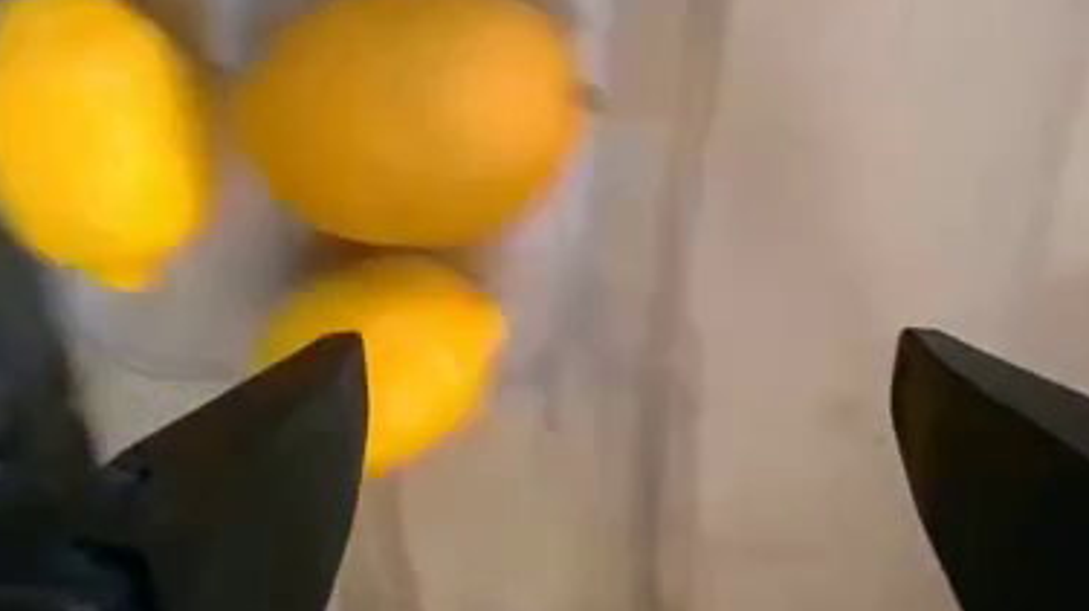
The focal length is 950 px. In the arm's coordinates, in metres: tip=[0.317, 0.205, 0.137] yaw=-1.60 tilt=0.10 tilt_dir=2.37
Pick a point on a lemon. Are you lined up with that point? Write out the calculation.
Lemon: pixel (427, 322)
Where the gripper would land: (629, 52)
Error right in the image ≈ -0.045 m
Error up in the image ≈ -0.051 m
Image right, in the arm's axes = (cos(yaw), sin(yaw)) = (cos(-1.60), sin(-1.60)) = (-0.029, -1.000)
Image up, in the arm's axes = (-sin(yaw), cos(yaw)) = (1.000, -0.029)
Move = error right · image right + error up · image up = -0.045 · (-0.029, -1.000) + (-0.051) · (1.000, -0.029) = (-0.050, 0.046) m
New position = tip + move = (0.317, 0.205) + (-0.050, 0.046) = (0.267, 0.251) m
Length of the move = √((-0.050)² + 0.046²) = 0.068 m
Lined up (within 0.02 m)? 0.068 ≥ 0.02, so no
